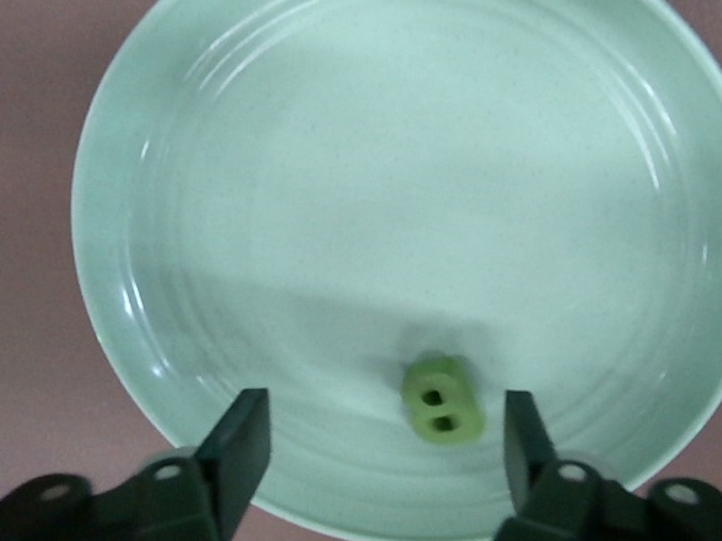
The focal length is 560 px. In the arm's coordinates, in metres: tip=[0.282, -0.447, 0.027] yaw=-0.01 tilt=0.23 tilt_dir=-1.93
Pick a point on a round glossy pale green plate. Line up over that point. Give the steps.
Round glossy pale green plate: pixel (411, 129)
Where the gripper would land: (398, 374)
Error right in the image ≈ 0.006 m
Error up in the image ≈ 0.085 m
Image right, in the arm's axes = (cos(yaw), sin(yaw)) = (cos(-0.01), sin(-0.01)) = (1.000, -0.010)
Image up, in the arm's axes = (-sin(yaw), cos(yaw)) = (0.010, 1.000)
Move = error right · image right + error up · image up = 0.006 · (1.000, -0.010) + 0.085 · (0.010, 1.000) = (0.007, 0.085) m
New position = tip + move = (0.282, -0.447) + (0.007, 0.085) = (0.289, -0.362) m
Length of the move = √(0.007² + 0.085²) = 0.085 m
Already lined up (within 0.02 m)? 0.085 ≥ 0.02, so no
